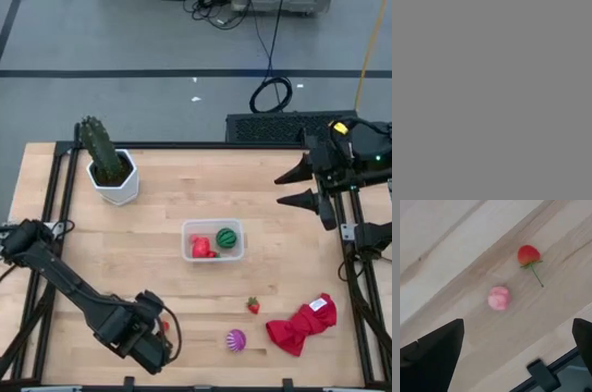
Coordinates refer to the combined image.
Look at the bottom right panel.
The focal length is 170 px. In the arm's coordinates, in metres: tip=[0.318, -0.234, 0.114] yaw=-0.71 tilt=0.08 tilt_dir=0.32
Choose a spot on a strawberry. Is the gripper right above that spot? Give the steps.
Strawberry: pixel (529, 255)
Spot straight below the gripper: (509, 288)
Error right in the picture ≈ 0.022 m
Error up in the picture ≈ 0.040 m
Picture right, in the arm's axes = (cos(yaw), sin(yaw)) = (cos(-0.71), sin(-0.71)) = (0.758, -0.652)
Picture up, in the arm's axes = (-sin(yaw), cos(yaw)) = (0.652, 0.758)
Move = error right × picture right + error up × picture up = 0.022 × (0.758, -0.652) + 0.040 × (0.652, 0.758) = (0.043, 0.016) m
Goal = tip + move = (0.318, -0.234) + (0.043, 0.016) = (0.361, -0.218) m
Distance to move = √(0.043² + 0.016²) = 0.046 m
Lined up (within 0.02 m)? 0.046 ≥ 0.02, so no
